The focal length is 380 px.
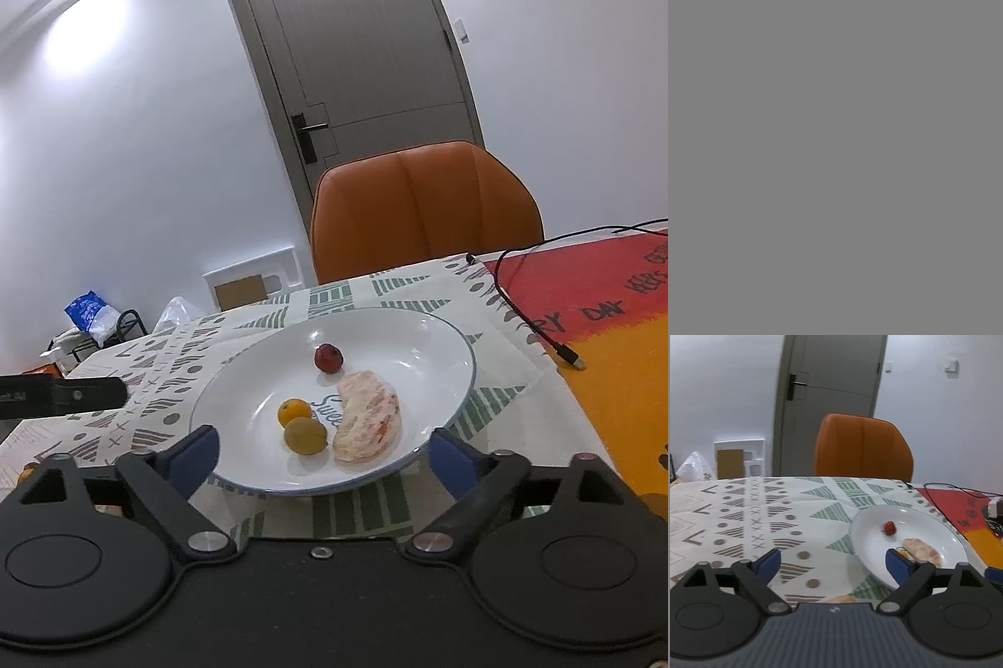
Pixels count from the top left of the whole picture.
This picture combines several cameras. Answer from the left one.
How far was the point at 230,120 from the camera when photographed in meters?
1.461

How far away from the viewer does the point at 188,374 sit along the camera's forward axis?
408 mm

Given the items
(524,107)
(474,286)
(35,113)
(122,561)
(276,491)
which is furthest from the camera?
(35,113)

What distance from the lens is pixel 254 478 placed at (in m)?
0.212

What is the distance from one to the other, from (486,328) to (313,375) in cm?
15.9

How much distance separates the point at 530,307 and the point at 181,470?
1.155 ft

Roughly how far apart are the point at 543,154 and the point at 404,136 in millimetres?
656

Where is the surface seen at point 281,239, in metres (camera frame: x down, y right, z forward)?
(-0.430, -0.236, 1.704)

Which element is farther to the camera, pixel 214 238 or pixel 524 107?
pixel 214 238

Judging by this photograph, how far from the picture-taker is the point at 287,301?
0.521 meters

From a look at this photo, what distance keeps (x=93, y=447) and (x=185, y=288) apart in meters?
1.612

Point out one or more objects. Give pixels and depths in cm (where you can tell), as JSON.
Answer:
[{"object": "orange leather chair", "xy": [424, 206], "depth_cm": 75.1}, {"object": "small red round fruit", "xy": [328, 357], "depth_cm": 32.0}, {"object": "black cable", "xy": [534, 326]}, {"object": "peeled pale pomelo segment", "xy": [368, 418], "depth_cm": 24.0}, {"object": "little orange citrus", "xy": [294, 412], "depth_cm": 25.7}, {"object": "small yellow-green round fruit", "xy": [306, 436], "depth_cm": 23.6}]

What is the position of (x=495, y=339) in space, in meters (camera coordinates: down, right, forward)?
(0.004, 0.137, 0.305)

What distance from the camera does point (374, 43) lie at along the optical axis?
50.97 inches

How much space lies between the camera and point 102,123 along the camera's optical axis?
4.654ft

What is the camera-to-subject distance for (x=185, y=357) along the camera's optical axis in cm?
45.1

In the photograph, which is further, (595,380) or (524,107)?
(524,107)

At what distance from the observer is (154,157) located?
1522 mm
